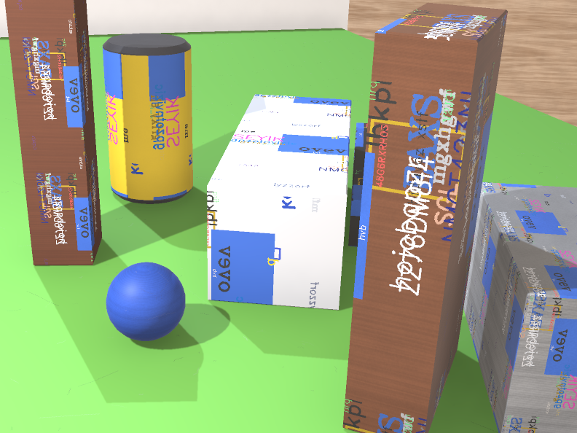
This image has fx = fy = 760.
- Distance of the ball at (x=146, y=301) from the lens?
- about 39.3 centimetres
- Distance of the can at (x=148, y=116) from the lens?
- about 56.2 centimetres
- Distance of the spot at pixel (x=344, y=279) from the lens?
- about 49.2 centimetres
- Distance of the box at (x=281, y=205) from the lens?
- about 43.1 centimetres
